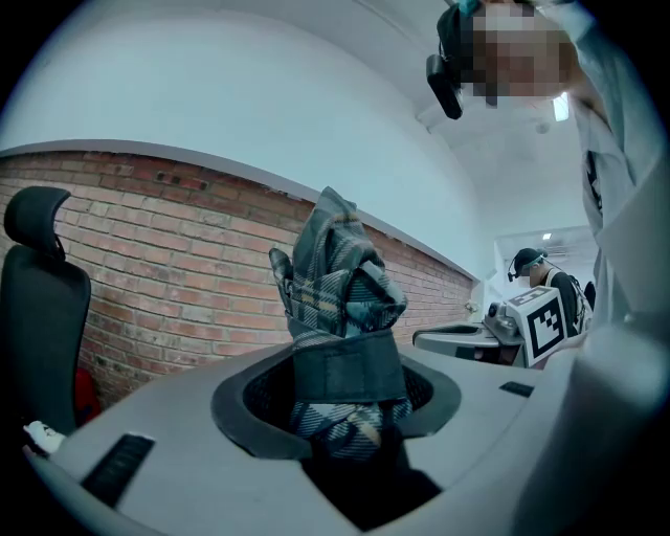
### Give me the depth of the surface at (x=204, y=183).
0.482 meters

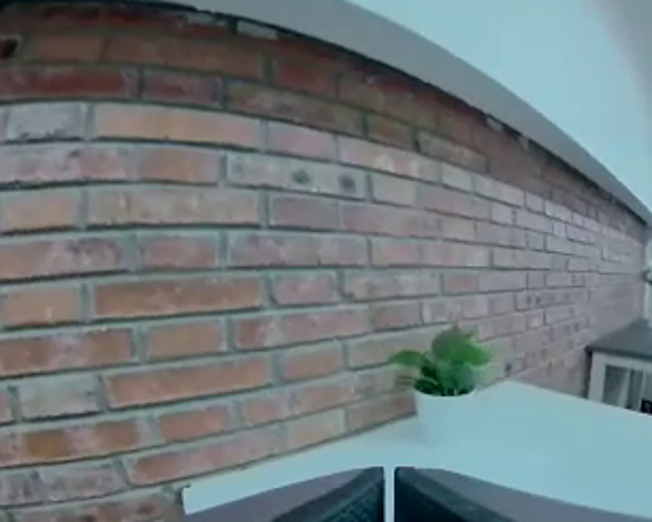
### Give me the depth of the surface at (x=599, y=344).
1.033 meters

